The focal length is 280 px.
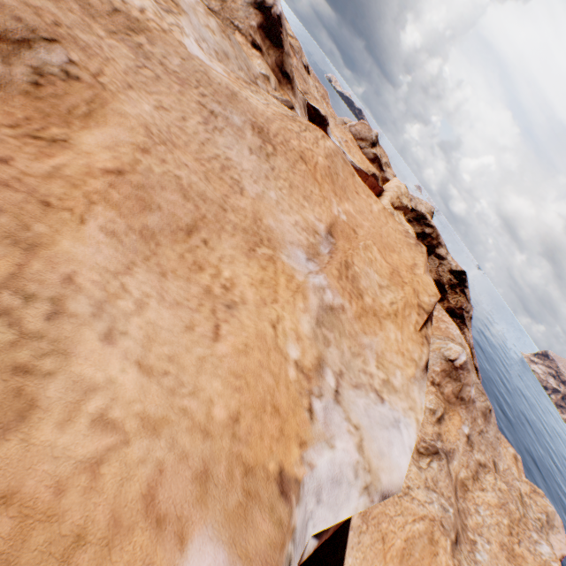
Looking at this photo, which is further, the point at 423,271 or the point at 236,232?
the point at 423,271

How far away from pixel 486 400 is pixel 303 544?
26379 millimetres

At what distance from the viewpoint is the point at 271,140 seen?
7.32 m

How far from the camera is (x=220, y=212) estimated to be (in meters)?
5.13

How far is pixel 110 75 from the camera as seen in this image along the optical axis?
4715mm

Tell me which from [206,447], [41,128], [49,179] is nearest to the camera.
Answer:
[206,447]

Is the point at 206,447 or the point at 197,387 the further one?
the point at 197,387

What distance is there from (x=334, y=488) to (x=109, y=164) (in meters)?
5.19

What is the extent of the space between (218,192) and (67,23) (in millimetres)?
3475

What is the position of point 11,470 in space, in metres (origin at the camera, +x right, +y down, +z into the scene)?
(-1.56, 1.08, 1.62)

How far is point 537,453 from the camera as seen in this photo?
60844 mm

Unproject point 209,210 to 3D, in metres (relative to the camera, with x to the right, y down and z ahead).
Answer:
(-1.28, -1.25, 4.92)

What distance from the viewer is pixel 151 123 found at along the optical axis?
193 inches

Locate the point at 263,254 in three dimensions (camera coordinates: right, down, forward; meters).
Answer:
(-0.36, -0.54, 5.31)

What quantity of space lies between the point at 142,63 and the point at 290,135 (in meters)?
3.81

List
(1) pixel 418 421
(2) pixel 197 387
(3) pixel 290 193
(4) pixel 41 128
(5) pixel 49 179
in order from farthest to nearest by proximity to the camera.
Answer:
1. (3) pixel 290 193
2. (1) pixel 418 421
3. (4) pixel 41 128
4. (5) pixel 49 179
5. (2) pixel 197 387

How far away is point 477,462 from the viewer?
1934cm

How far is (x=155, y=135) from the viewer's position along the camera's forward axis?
4.80 m

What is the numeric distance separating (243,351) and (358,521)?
47.0 feet

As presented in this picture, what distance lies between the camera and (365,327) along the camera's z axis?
20.7 feet

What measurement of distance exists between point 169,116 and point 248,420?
5500mm

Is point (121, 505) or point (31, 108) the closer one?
point (121, 505)

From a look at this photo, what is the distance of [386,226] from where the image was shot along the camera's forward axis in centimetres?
942
